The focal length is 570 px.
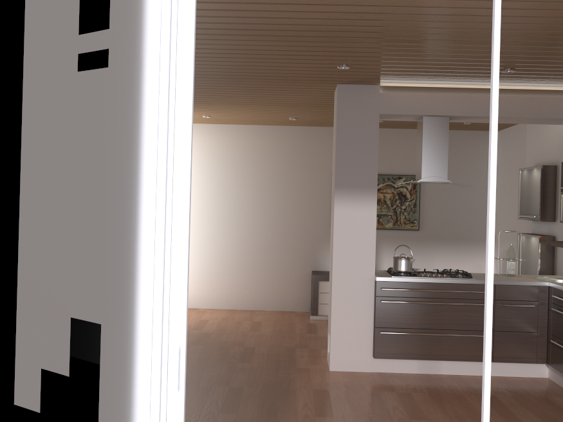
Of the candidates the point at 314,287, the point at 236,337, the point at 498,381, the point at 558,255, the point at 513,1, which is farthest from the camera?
the point at 314,287

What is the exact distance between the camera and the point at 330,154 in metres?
8.30

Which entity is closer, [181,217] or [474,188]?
[181,217]

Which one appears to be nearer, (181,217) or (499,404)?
(181,217)

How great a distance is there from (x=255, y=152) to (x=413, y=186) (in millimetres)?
2344

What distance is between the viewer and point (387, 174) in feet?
27.1

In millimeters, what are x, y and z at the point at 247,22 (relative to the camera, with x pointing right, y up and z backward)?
(-217, 1195, -3610)

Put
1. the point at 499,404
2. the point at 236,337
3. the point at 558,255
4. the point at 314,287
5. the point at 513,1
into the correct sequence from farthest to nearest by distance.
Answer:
the point at 314,287, the point at 236,337, the point at 558,255, the point at 499,404, the point at 513,1

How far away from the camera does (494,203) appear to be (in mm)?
1939

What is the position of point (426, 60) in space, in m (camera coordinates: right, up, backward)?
(1.12, 1.17, -4.39)

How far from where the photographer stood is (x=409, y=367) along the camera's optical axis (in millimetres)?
5369

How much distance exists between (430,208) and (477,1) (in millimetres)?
5374

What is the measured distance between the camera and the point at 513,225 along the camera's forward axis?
757 cm

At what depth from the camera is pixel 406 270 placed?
5.36m

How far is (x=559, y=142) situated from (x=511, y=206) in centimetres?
179

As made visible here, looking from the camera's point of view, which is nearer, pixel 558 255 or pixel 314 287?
pixel 558 255

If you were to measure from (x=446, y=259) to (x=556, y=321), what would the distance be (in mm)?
3204

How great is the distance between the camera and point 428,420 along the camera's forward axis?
13.8ft

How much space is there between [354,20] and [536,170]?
3.60 meters

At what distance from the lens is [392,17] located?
3.43 meters

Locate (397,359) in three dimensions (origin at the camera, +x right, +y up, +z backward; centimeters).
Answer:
(109, -140, -537)

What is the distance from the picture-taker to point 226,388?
4.81 m

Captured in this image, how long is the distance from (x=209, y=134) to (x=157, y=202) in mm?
6513
